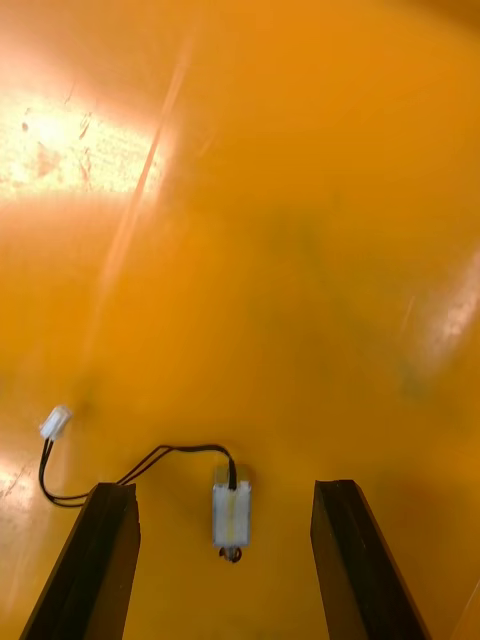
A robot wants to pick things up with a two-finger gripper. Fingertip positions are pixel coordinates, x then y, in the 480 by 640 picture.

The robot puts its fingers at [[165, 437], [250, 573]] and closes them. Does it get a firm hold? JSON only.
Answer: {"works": false, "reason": "blocked"}

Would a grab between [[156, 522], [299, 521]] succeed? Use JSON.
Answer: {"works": true}

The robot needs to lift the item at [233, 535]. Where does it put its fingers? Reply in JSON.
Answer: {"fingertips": [[174, 495], [283, 491]]}

